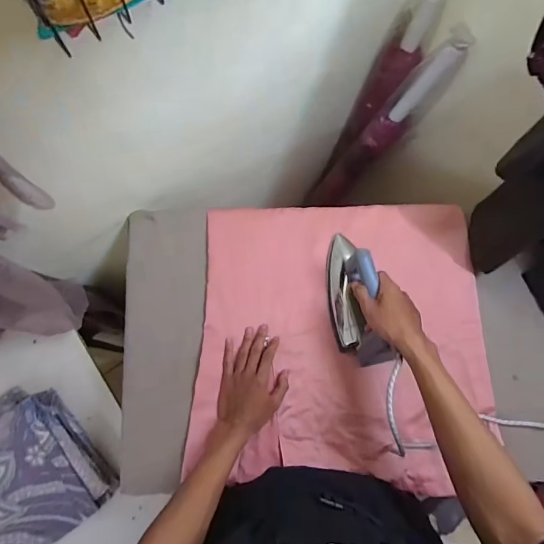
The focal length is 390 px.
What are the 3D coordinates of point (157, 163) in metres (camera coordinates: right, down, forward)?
(-0.217, -0.205, 0.727)

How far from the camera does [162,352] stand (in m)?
0.641

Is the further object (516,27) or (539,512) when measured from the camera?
(516,27)

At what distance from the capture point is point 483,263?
0.700m

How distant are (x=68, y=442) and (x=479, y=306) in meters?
0.756

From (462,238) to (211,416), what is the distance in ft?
1.733

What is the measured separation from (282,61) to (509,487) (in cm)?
73.3

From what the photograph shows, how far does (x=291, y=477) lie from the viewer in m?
0.514

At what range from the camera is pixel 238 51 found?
712 mm

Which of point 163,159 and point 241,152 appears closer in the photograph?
point 163,159

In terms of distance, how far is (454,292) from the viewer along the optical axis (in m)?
0.720

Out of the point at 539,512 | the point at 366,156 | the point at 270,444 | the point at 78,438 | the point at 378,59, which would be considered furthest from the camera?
the point at 366,156

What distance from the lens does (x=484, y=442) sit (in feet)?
1.459

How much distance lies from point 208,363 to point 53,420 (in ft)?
1.027

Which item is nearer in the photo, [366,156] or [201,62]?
[201,62]

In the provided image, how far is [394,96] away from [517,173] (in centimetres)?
33.4

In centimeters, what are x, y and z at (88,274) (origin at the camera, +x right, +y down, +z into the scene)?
(-33.3, 0.3, 69.1)

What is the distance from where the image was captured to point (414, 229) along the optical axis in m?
0.733

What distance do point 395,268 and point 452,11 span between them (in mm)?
444

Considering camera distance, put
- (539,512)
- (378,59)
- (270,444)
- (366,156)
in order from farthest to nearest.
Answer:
(366,156) → (378,59) → (270,444) → (539,512)

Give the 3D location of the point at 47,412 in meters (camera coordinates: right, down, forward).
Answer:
(-0.403, 0.250, 0.679)

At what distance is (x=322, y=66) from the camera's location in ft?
2.509

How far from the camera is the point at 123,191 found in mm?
685
